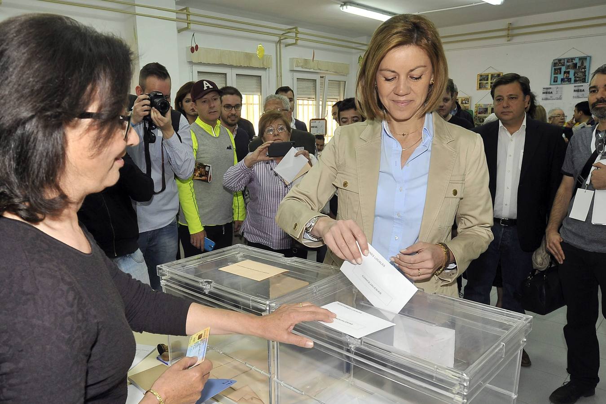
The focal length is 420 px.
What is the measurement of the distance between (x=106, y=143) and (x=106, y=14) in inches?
259

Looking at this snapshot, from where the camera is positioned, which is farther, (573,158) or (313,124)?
(313,124)

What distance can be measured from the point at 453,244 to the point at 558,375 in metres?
2.24

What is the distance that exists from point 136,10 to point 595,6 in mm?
7962

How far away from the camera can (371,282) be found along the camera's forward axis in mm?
1041

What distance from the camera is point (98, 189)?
2.63 ft

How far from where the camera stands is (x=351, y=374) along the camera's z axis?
1075 mm

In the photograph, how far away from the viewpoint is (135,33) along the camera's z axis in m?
6.21

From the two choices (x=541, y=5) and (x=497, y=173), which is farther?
(x=541, y=5)

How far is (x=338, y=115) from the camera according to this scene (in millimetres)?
3973

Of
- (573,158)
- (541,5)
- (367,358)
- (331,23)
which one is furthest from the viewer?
(331,23)

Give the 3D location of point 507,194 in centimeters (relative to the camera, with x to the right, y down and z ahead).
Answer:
(140, -5, 289)

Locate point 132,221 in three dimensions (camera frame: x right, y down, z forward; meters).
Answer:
(-0.80, 0.09, 1.96)

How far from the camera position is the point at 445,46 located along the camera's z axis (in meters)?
9.48

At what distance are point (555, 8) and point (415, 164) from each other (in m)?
8.48

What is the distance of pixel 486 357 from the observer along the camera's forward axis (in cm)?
81

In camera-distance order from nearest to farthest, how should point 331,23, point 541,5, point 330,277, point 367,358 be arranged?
point 367,358
point 330,277
point 541,5
point 331,23

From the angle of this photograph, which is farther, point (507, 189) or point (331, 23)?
point (331, 23)

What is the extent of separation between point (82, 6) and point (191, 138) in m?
4.32

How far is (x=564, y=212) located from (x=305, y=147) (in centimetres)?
208

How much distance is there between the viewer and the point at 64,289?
70 centimetres

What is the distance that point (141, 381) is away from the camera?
1.30 metres

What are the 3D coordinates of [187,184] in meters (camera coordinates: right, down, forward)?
(-0.83, -0.13, 3.02)
